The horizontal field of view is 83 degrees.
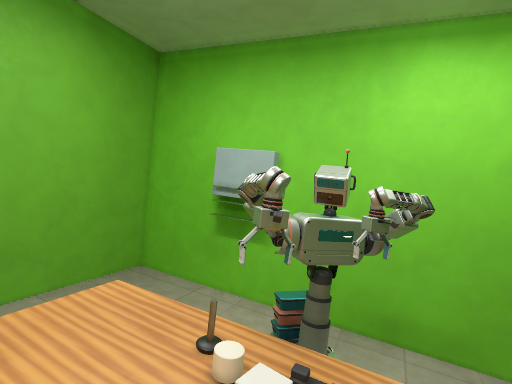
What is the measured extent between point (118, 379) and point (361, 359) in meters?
2.399

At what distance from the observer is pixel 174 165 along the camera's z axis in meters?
4.128

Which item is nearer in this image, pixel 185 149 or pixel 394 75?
pixel 394 75

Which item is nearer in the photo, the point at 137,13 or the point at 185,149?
the point at 137,13

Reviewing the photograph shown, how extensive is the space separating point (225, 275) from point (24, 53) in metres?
3.182

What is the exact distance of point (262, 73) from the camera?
11.593 ft

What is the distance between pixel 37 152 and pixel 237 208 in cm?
222.0

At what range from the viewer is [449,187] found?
2699mm

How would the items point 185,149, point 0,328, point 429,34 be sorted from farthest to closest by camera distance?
point 185,149 > point 429,34 > point 0,328

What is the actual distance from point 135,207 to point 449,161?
12.751 feet

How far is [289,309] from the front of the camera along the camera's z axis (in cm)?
174.6

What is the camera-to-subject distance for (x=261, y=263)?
3532 millimetres

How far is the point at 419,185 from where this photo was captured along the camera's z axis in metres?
2.805

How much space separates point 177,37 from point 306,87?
5.962 feet

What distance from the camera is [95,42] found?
3.363 m

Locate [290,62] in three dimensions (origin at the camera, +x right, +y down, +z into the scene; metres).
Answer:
(0.404, -1.518, 3.378)

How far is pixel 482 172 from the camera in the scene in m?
2.592

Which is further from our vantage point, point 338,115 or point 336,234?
point 338,115

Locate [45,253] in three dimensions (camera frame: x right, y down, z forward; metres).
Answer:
(-2.299, 0.672, 3.149)

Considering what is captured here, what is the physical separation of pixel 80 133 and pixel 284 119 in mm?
2375

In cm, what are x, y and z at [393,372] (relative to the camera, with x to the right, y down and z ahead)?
(117.5, 154.2, 246.3)

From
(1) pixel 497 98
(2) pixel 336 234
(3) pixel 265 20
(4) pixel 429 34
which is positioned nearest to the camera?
(2) pixel 336 234

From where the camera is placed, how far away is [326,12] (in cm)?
281.5
